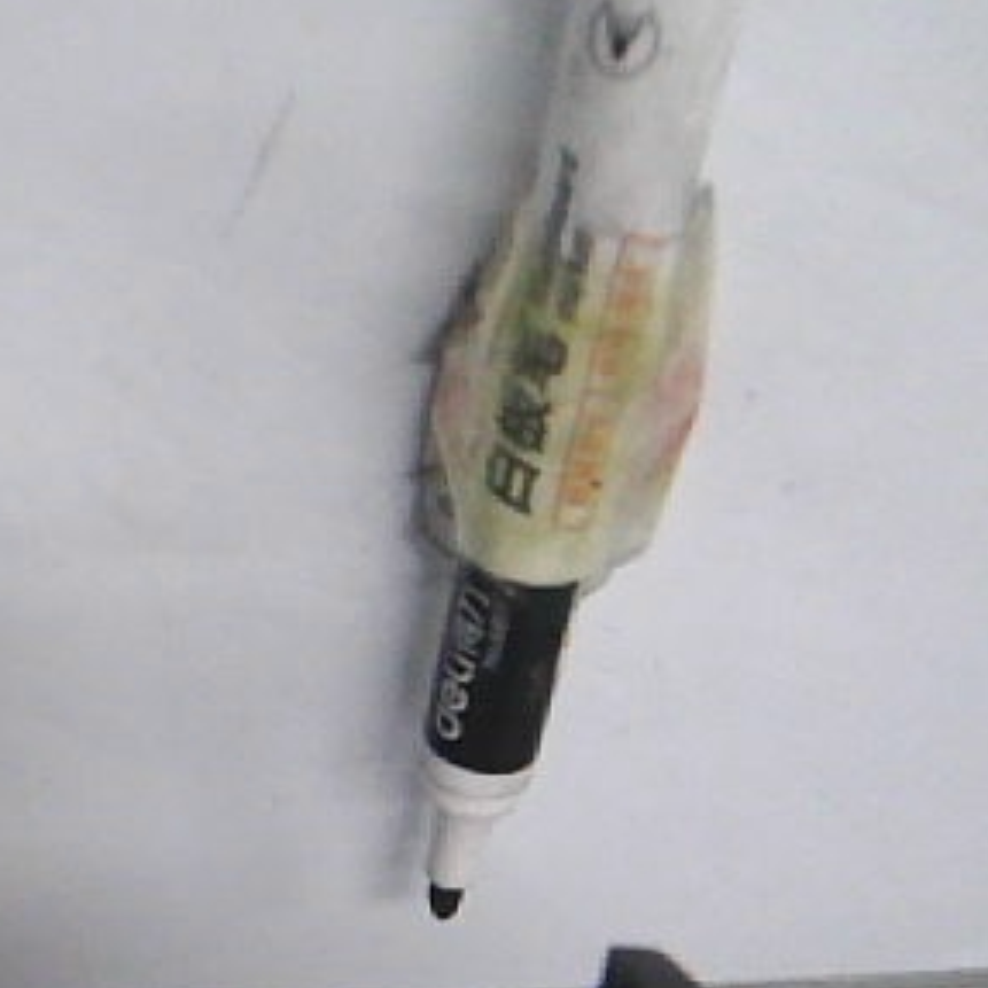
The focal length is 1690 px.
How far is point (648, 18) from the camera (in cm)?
15.3
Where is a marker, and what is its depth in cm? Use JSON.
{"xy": [569, 383], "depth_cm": 17.2}
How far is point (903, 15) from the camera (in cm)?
17.7
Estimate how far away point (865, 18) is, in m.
0.177
